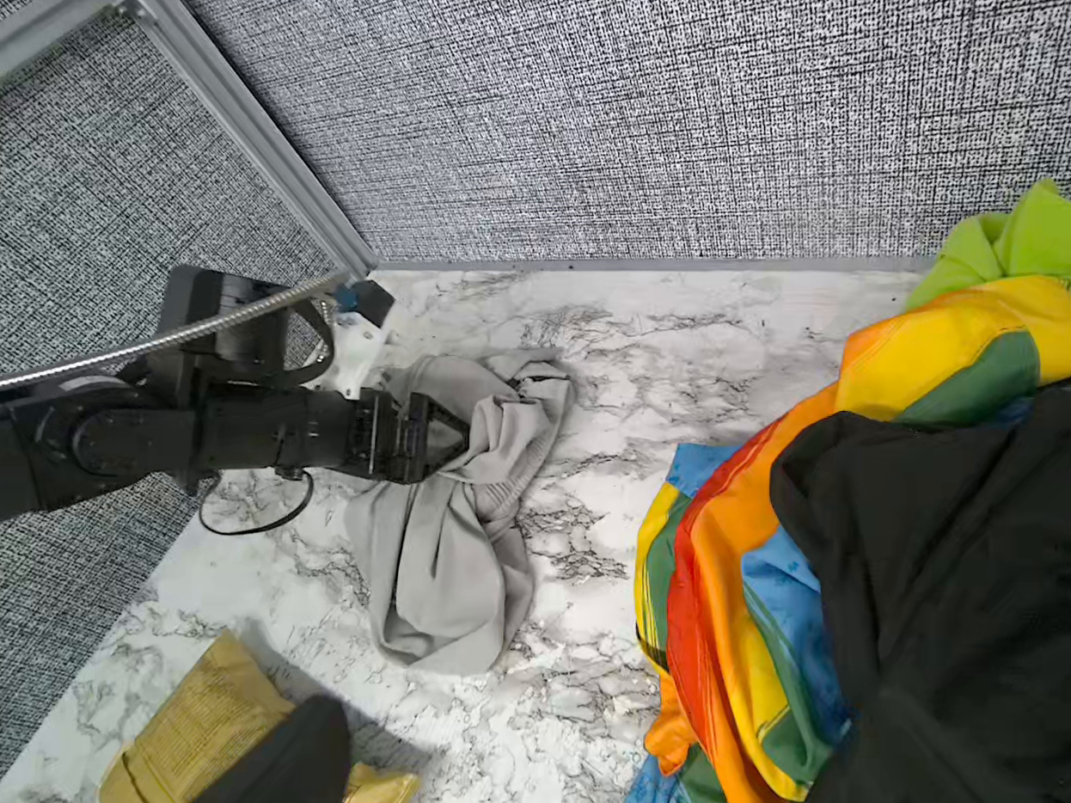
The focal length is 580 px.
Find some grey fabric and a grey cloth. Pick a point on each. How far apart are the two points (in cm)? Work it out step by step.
Grey fabric: at (674, 82), depth ~ 53.3 cm
Grey cloth: at (439, 552), depth ~ 48.2 cm
Offset in the image plane ~ 44.2 cm
Depth offset = 53.3 - 48.2 = 5.1 cm
Distance = sqrt(offset in the image plane**2 + depth offset**2) = sqrt(44.2**2 + 5.1**2) = 44.5 cm
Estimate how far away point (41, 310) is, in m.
0.601
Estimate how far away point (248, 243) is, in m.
0.775
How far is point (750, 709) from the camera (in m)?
0.306
